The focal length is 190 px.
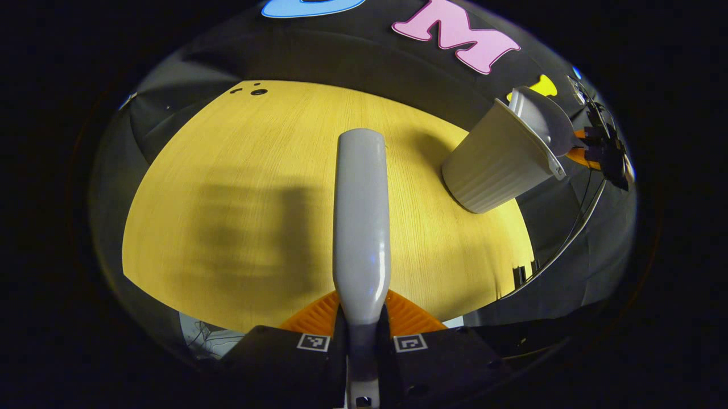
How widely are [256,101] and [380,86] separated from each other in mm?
391

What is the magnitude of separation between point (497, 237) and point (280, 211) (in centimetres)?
52.0

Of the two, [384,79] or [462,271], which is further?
[384,79]

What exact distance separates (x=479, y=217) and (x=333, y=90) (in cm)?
60.8

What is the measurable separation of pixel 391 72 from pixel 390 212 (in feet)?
1.637

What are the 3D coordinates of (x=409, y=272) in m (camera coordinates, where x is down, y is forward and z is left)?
(0.121, 0.273, -0.077)

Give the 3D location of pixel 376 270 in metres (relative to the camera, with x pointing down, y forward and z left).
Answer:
(0.042, 0.101, -0.009)

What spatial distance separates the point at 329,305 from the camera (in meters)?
0.108

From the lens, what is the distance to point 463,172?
34.7cm

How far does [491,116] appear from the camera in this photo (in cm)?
25.0

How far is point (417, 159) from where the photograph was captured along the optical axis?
413 millimetres

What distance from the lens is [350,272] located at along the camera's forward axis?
10.0 cm

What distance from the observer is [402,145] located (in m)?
0.419

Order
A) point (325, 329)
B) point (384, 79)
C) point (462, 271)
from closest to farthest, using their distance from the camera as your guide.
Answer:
point (325, 329) → point (462, 271) → point (384, 79)

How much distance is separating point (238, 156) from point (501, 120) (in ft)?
1.634

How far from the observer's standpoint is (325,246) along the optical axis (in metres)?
0.252

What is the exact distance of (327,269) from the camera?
23.7 centimetres

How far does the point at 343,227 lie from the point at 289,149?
275mm

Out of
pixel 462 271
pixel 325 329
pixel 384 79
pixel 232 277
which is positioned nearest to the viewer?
pixel 325 329

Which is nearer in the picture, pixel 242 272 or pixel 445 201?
pixel 242 272

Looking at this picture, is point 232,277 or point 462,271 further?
point 462,271

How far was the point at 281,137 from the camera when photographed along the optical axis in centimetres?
31.7

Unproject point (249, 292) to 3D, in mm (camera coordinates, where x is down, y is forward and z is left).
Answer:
(128, 184, 151)
